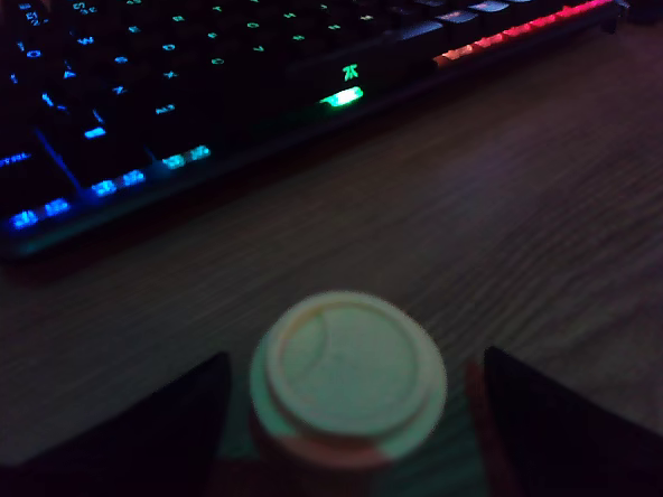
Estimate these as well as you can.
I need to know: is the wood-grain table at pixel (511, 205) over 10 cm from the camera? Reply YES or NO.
YES.
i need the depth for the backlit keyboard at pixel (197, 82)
Its depth is about 18.2 cm.
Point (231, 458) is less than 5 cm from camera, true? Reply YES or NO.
NO.
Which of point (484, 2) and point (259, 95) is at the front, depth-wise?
Point (259, 95) sits closer.
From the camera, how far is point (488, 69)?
It's roughly 28.1 cm from the lens.
